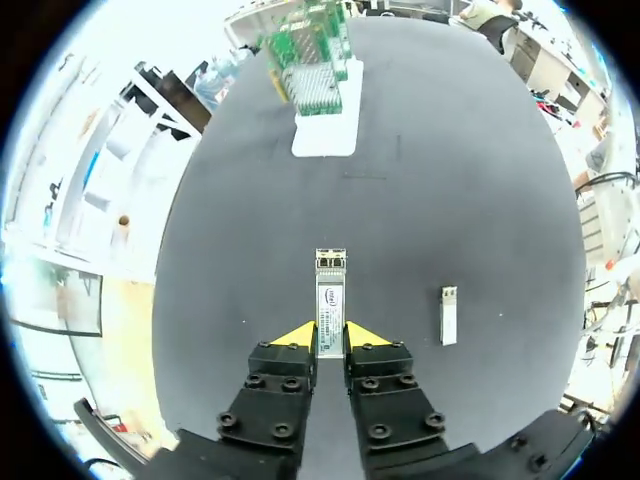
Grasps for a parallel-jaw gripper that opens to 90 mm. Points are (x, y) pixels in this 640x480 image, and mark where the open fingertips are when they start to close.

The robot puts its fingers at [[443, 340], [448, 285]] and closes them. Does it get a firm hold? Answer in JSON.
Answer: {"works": false, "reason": "finger_hits_object"}

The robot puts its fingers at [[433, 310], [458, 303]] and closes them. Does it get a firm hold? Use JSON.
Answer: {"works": true}

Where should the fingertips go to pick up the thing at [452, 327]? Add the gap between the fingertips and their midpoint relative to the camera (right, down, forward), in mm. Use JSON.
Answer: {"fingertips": [[429, 319], [462, 312]], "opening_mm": 37, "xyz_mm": [112, 69, 172]}

